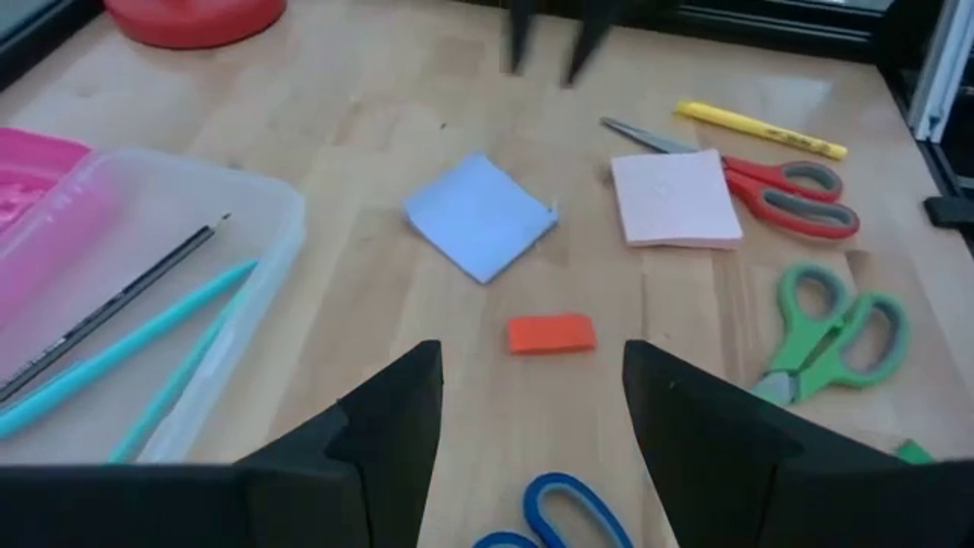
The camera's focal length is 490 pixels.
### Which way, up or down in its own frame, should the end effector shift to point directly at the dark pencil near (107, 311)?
In the gripper's frame, the vertical direction toward the dark pencil near (107, 311) is down.

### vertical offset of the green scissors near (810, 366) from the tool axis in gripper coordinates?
For the arm to point straight at the green scissors near (810, 366), its up/down shift in the gripper's own frame is 8.5cm down.

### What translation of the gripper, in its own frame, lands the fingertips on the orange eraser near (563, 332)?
In the end effector's own frame, reaching the orange eraser near (563, 332) takes a move of 3.1cm to the right, 6.8cm down and 15.5cm forward.

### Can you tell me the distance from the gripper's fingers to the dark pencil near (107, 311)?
The gap is 26.7cm.

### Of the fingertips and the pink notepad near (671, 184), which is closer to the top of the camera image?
The pink notepad near (671, 184) is nearer the top of the camera image than the fingertips.

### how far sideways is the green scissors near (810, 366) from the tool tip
16.9cm to the right, approximately.

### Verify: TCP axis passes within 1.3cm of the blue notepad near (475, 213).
no

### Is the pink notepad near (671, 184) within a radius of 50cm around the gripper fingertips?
yes

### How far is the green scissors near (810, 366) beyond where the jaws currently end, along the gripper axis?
Close to 14.6cm.

